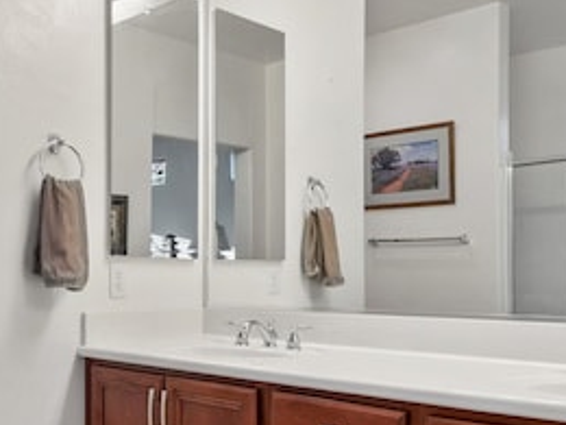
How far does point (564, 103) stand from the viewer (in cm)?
195

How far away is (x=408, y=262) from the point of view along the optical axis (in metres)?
2.17

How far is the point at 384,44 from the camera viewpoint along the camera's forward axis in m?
2.28

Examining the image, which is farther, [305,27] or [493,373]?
[305,27]

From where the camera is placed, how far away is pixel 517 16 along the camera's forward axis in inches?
81.3

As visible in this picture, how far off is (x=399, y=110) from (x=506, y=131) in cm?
32

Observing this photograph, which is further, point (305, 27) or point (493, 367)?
point (305, 27)

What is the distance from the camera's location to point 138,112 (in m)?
2.39

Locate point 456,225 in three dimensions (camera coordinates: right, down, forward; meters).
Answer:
(0.46, 0.04, 2.10)

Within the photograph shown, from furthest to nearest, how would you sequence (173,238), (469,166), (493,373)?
(173,238), (469,166), (493,373)

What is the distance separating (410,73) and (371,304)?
678 millimetres

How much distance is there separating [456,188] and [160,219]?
0.94m

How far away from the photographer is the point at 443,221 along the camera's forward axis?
2129 mm

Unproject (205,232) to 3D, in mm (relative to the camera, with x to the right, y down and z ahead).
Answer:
(-283, 73, 2585)

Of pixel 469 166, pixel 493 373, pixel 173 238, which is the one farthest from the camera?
pixel 173 238

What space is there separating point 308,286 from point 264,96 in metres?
0.68

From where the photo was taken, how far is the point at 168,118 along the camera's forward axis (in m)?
2.49

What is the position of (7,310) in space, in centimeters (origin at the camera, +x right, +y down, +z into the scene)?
(-76, 27, 189)

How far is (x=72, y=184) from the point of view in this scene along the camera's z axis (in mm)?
2026

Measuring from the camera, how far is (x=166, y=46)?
8.20 feet

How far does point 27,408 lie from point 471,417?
3.97ft

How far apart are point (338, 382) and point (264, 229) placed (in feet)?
3.44

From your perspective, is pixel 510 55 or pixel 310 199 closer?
pixel 510 55
